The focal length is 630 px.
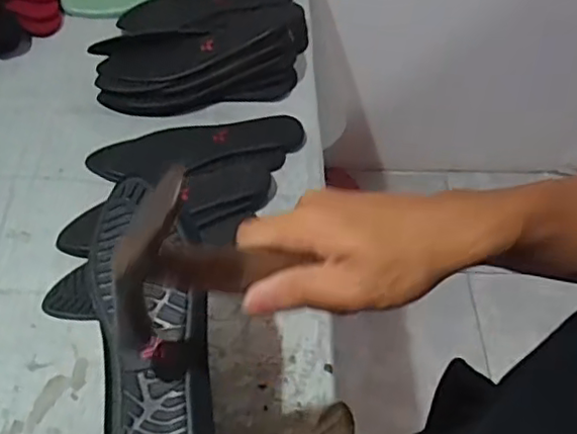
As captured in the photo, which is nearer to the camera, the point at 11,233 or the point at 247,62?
the point at 11,233

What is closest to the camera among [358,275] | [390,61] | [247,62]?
[358,275]

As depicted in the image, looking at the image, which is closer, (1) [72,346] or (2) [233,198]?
(1) [72,346]

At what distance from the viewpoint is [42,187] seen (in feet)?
2.374

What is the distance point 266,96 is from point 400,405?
0.830m

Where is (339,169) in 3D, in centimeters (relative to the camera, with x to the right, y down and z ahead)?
(13.4, -12.9, 170.1)

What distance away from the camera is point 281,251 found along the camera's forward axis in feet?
1.142

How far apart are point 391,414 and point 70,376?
914 millimetres

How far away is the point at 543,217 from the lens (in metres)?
0.360

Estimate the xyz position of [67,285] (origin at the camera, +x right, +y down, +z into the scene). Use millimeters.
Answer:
(-235, 73, 661)

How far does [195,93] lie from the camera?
0.786 m

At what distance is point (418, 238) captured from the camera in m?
0.332

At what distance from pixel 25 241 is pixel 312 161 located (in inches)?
13.60

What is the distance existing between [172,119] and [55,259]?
0.762 feet

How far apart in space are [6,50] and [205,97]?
0.947 feet

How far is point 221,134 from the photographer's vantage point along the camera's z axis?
77.0 cm

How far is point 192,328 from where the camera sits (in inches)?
17.03

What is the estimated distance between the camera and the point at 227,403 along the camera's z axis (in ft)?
1.979

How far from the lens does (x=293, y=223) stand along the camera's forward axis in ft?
1.136

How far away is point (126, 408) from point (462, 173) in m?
1.471

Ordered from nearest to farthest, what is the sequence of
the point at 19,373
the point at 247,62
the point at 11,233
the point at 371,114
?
1. the point at 19,373
2. the point at 11,233
3. the point at 247,62
4. the point at 371,114

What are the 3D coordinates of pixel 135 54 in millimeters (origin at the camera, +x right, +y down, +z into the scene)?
(-192, -205, 772)

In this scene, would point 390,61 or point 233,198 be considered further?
point 390,61
